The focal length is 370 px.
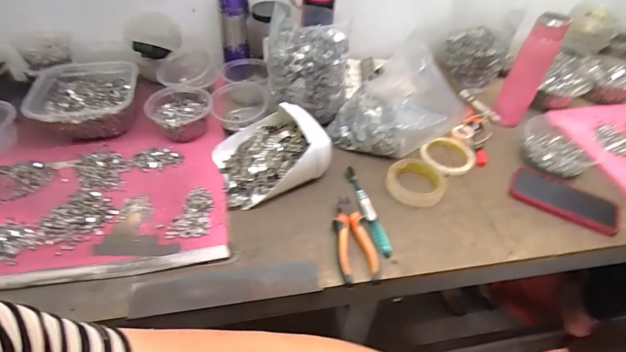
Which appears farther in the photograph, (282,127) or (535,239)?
(282,127)

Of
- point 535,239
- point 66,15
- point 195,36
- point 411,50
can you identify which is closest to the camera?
point 535,239

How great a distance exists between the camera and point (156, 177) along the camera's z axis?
63.0cm

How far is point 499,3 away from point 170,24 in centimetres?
85.4

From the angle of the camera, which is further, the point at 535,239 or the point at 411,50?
the point at 411,50

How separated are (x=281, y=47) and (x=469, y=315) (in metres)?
1.040

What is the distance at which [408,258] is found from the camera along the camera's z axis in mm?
557

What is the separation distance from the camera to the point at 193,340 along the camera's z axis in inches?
12.54

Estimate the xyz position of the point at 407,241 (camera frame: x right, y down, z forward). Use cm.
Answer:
(14.6, 10.1, 57.5)

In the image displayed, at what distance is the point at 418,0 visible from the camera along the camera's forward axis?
96.4 centimetres

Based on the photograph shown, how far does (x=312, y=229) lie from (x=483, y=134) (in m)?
0.410

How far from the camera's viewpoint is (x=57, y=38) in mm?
759

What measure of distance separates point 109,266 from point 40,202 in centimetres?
18.4

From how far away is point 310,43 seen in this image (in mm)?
649

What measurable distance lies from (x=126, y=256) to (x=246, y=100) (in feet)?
1.350

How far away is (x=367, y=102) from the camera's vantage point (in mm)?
713

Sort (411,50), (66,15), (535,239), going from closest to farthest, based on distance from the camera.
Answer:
1. (535,239)
2. (411,50)
3. (66,15)

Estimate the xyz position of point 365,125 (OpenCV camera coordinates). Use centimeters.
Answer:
(9.8, -9.3, 68.9)

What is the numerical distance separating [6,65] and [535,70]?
1.059 m

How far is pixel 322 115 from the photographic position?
71.5 centimetres

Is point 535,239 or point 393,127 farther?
point 393,127

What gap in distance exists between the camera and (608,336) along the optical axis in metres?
1.239

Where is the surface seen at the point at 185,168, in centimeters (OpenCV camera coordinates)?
(-22.2, -1.3, 64.8)
